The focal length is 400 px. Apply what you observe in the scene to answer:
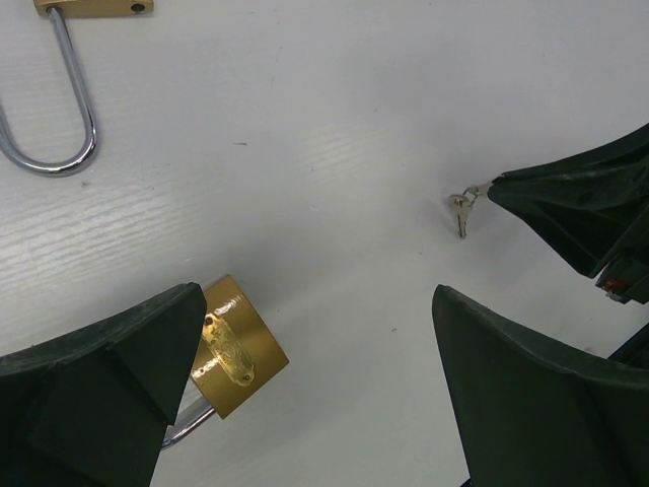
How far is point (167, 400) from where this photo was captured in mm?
120

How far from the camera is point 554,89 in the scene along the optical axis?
39.6cm

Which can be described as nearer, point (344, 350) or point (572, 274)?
point (344, 350)

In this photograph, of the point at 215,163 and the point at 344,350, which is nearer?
the point at 215,163

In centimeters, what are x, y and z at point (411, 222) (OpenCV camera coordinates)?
(6.3, -1.9, 30.6)

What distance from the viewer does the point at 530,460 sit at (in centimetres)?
7.6

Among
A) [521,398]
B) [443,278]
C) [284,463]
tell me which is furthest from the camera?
[443,278]

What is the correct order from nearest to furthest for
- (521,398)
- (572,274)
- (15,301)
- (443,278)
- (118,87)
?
(521,398), (15,301), (118,87), (443,278), (572,274)

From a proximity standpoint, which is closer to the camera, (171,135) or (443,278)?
(171,135)

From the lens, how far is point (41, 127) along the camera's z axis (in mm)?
202

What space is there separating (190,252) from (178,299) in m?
0.111

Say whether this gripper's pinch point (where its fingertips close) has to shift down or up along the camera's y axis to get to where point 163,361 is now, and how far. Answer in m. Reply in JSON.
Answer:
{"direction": "down", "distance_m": 0.018}

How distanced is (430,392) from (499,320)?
22.4 cm

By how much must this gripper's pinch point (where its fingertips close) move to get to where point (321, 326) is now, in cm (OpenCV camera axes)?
(0.0, 3.7, 11.9)

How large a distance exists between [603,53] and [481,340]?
49.7cm

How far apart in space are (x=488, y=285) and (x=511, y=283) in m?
0.030

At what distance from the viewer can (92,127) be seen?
8.23 inches

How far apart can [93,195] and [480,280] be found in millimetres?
289

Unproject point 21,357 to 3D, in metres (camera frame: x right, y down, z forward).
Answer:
(-0.062, 0.022, 0.079)

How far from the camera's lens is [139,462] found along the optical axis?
0.103 m

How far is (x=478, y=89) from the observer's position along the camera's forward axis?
13.67 inches

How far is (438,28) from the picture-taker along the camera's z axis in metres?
0.330

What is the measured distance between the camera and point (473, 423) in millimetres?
107

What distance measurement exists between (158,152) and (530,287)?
1.082ft

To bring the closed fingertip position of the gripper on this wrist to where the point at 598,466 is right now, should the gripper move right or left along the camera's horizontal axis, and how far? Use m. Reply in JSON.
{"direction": "right", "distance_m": 0.046}

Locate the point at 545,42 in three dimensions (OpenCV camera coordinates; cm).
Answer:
(21.7, -20.6, 39.4)

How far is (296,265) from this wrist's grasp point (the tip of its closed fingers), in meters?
0.114
